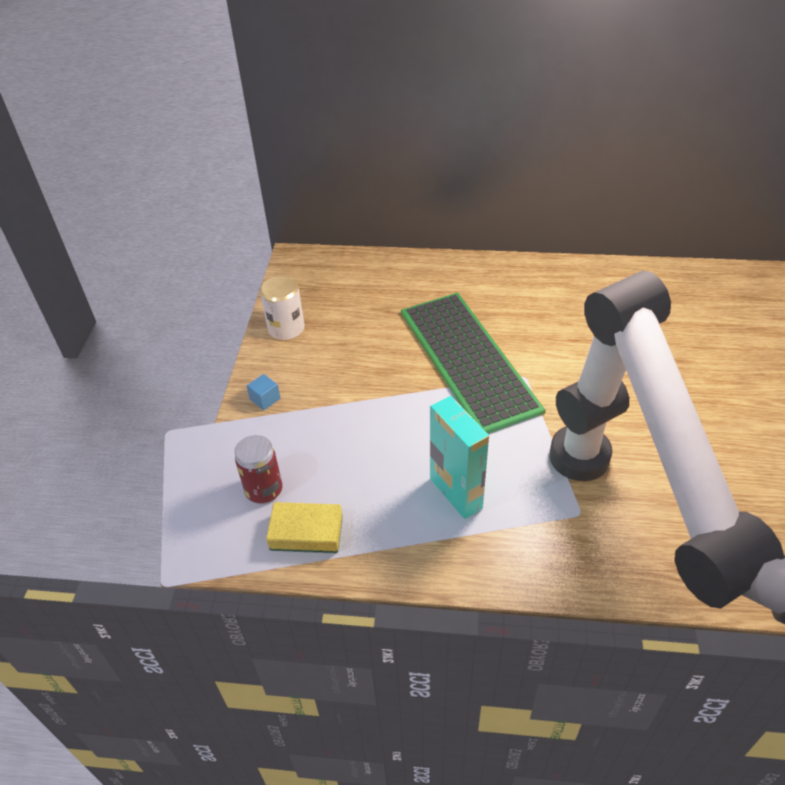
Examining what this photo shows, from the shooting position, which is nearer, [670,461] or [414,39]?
[670,461]

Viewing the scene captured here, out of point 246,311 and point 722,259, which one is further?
point 246,311

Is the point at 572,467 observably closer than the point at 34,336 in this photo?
Yes

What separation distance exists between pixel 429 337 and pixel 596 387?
0.447 metres

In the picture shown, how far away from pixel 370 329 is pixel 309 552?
520 millimetres

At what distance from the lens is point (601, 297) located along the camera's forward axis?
1.036m

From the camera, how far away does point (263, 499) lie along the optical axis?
1.288 m

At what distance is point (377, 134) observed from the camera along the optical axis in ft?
5.124

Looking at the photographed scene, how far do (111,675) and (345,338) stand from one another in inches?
35.55

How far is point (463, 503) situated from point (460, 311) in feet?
1.584

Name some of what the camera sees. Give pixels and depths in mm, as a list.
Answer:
- can [282, 308]: 1502 mm
- sponge [304, 527]: 1228 mm

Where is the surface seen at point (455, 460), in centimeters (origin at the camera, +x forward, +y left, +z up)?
(119.2, -9.6, -10.3)

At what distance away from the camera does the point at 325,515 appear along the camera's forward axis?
1243 millimetres

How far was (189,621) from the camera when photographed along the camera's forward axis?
65.9 centimetres

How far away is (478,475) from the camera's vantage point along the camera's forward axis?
1200mm

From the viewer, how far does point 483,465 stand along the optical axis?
1188 mm

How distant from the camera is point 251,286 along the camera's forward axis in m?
2.636

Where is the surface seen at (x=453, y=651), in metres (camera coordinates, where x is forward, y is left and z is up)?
(0.649, -0.050, -0.214)
